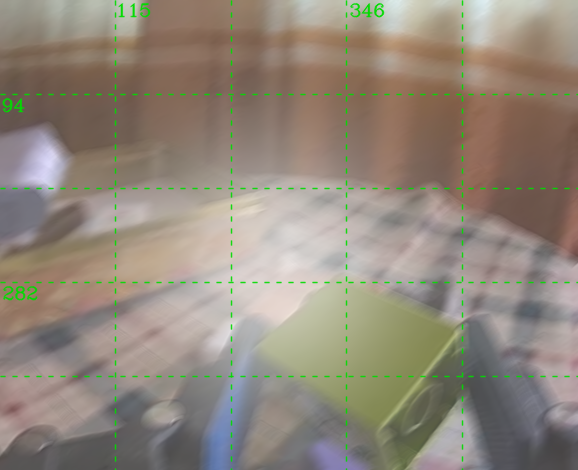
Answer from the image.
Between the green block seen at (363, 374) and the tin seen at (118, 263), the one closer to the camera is the green block.
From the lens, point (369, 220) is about 45.1 centimetres away.
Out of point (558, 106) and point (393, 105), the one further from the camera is point (393, 105).
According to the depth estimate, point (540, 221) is 65.1 centimetres from the camera.
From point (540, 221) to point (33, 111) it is 136.6 centimetres.
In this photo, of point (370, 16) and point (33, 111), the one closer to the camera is point (370, 16).
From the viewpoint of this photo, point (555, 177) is 61.3 centimetres away.
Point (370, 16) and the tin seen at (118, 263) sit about 61.7 centimetres from each other.
